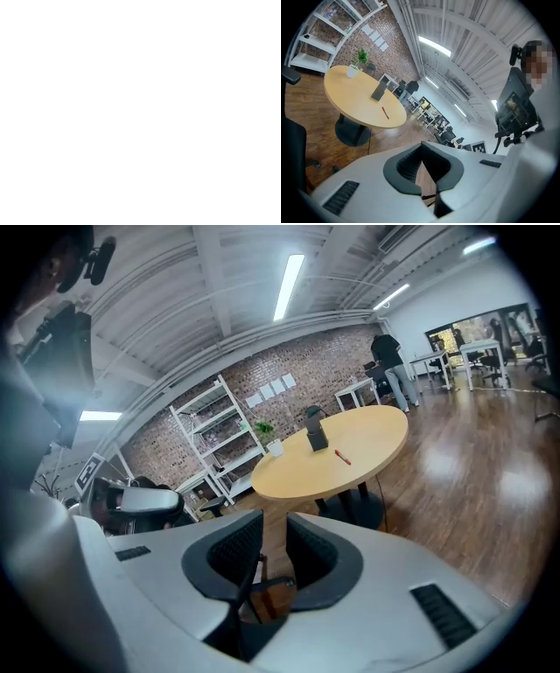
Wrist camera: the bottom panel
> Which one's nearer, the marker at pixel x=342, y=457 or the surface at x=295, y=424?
The marker at pixel x=342, y=457 is closer.
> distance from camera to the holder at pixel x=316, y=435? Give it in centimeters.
Its depth is about 61.7 cm.
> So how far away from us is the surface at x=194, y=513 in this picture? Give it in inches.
Looks like 82.1 in.
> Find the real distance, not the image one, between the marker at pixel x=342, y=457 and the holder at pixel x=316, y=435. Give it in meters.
Approximately 0.190 m.
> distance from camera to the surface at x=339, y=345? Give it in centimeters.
261.5 cm from the camera.
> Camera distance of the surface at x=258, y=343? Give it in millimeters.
It's roughly 2285 mm from the lens.
